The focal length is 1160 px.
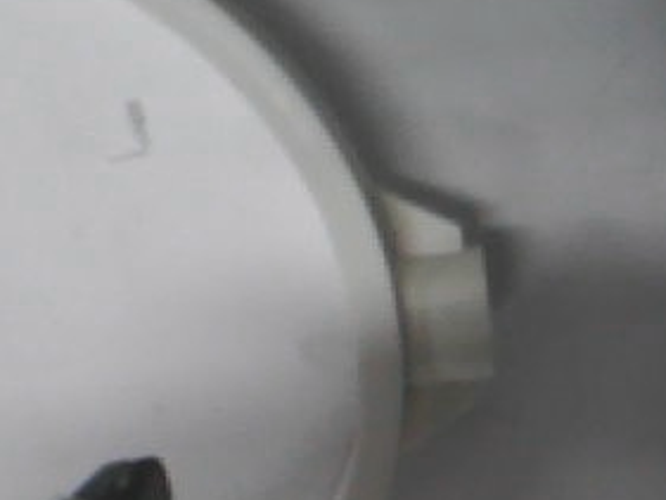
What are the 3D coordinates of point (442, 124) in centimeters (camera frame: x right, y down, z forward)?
(1.5, -1.7, 16.0)

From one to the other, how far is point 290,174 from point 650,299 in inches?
2.13

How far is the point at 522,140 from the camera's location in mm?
160

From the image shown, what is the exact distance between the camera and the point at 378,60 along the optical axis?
159mm

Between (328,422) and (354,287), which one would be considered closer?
(354,287)

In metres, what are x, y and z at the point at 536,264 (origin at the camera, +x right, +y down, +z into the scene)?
(0.029, 0.002, 0.163)

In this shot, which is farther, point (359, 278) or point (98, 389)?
point (98, 389)

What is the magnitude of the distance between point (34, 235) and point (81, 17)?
0.031 meters

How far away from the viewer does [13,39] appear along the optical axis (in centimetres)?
16.2

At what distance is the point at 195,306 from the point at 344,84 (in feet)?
0.124

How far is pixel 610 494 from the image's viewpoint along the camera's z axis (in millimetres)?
169

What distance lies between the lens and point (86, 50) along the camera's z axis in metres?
0.161

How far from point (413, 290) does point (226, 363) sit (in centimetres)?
3.3

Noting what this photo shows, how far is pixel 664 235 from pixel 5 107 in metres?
0.093

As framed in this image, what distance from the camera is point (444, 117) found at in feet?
0.525

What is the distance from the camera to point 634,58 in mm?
158

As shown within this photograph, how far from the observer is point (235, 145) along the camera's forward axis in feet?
0.533

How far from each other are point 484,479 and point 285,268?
0.042 metres

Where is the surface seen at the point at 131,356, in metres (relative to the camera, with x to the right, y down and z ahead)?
(-0.028, 0.015, 0.169)

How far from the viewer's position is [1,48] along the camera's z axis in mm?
162
